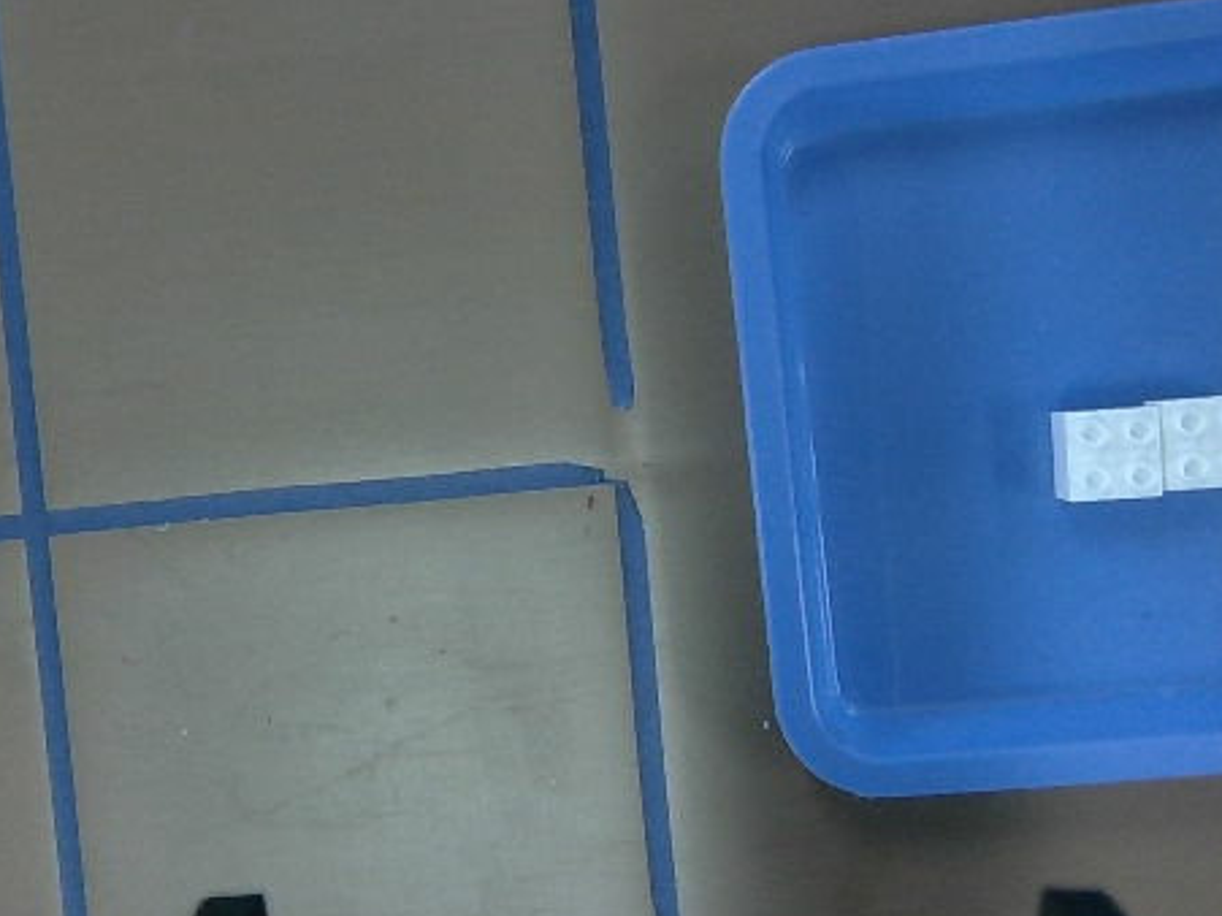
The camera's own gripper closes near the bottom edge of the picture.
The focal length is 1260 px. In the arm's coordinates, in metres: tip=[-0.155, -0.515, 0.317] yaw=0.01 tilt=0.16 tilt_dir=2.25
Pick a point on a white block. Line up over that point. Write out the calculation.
White block: at (1106, 448)
Where the gripper would land: (685, 613)
Error right in the image ≈ 0.149 m
Error up in the image ≈ 0.060 m
Image right, in the arm's axes = (cos(yaw), sin(yaw)) = (cos(0.01), sin(0.01)) = (1.000, 0.010)
Image up, in the arm's axes = (-sin(yaw), cos(yaw)) = (-0.010, 1.000)
Move = error right · image right + error up · image up = 0.149 · (1.000, 0.010) + 0.060 · (-0.010, 1.000) = (0.148, 0.061) m
Goal = tip + move = (-0.155, -0.515) + (0.148, 0.061) = (-0.007, -0.454) m
Length of the move = √(0.148² + 0.061²) = 0.160 m
Lined up already (within 0.02 m)? 0.160 ≥ 0.02, so no
